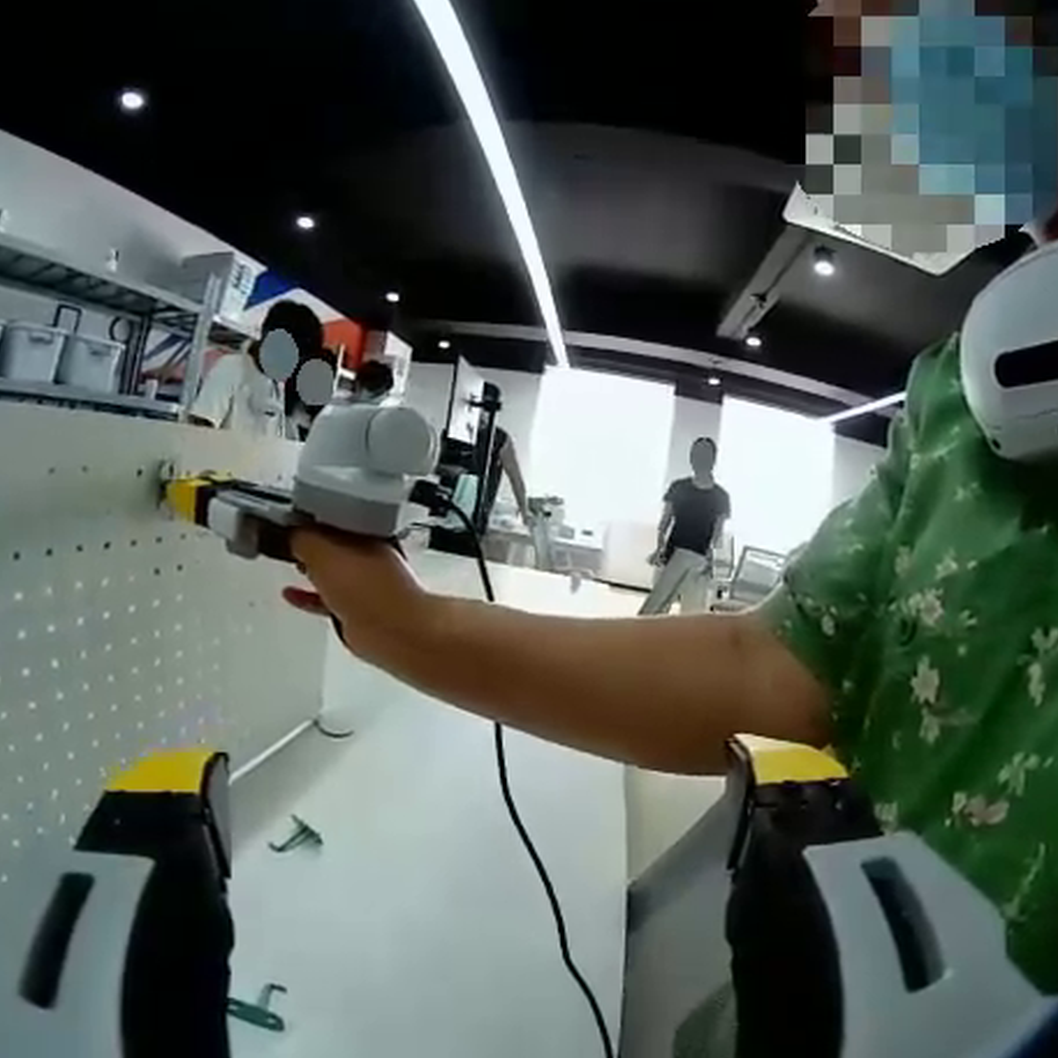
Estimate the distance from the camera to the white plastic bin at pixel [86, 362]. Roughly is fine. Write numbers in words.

Sixty-three inches.

